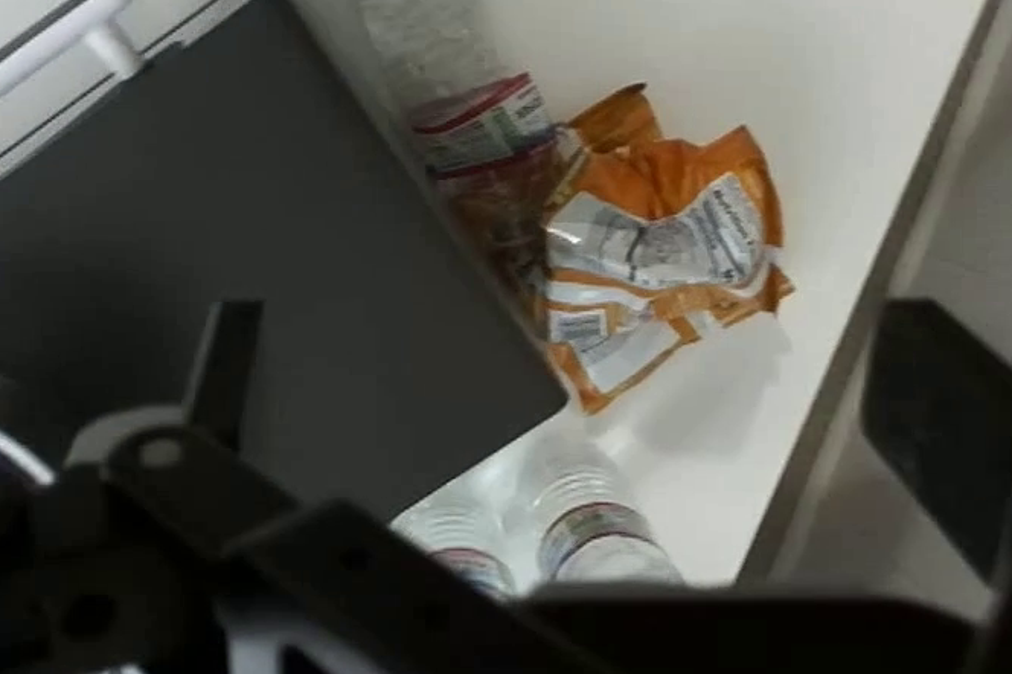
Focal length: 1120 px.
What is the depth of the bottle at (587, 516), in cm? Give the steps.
True size ≈ 5.5 cm
Opposite edges: (537, 545), (628, 493)
Size in pixels = √((628 − 537)² + (545 − 493)²) = 105 px
Distance from the camera = focal length × true size ÷ size in pixels = 1120 × 5.5 ÷ 105 = 58.7 cm
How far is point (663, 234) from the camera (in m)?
0.551
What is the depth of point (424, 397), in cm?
44.0
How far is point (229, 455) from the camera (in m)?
0.116
